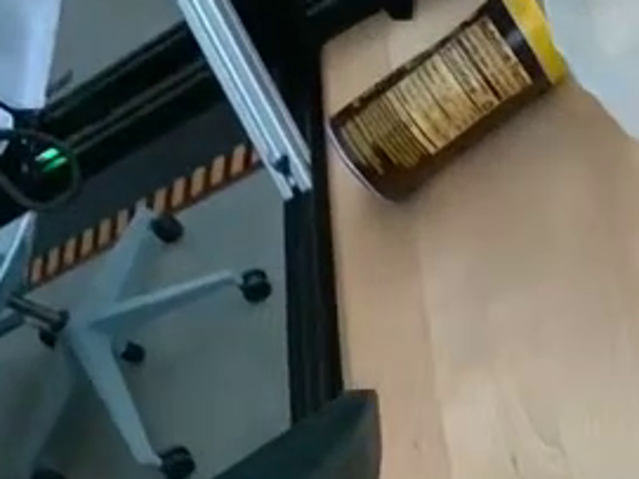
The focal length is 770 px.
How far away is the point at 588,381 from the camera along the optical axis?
0.901 ft

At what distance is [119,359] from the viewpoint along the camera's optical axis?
172.9cm

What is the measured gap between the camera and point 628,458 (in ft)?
0.825

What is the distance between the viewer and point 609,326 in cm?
27.9

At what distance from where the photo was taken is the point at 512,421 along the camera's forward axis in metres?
0.288

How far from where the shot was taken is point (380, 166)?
0.352m

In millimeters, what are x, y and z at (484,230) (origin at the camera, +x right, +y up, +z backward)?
(75, 4, -341)

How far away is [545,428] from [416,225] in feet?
0.413

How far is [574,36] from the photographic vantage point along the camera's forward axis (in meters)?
0.304

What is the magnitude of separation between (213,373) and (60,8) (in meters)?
1.934

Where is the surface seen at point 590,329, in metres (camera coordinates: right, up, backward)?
(0.106, -0.035, -0.284)

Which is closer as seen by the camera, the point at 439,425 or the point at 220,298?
the point at 439,425

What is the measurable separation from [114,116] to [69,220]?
5.462 ft

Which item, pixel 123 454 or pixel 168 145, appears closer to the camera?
pixel 168 145

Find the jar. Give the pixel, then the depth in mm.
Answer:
(439, 88), 336 mm

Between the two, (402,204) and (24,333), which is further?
(24,333)

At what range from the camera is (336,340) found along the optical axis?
1.208 feet

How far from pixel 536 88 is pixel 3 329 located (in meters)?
1.870
